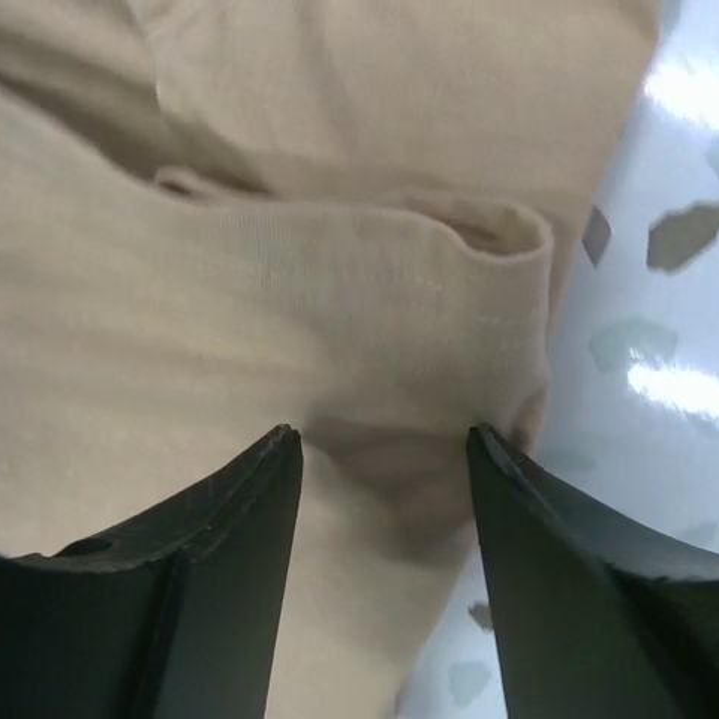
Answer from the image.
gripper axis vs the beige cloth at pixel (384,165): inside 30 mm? no
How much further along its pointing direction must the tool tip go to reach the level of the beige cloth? 39 mm
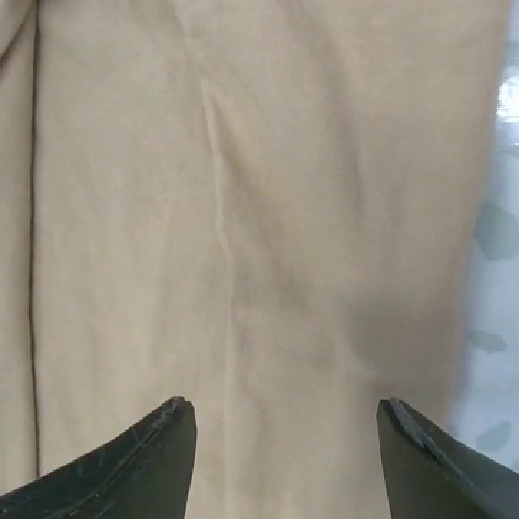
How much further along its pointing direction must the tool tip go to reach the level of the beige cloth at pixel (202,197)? 89 mm
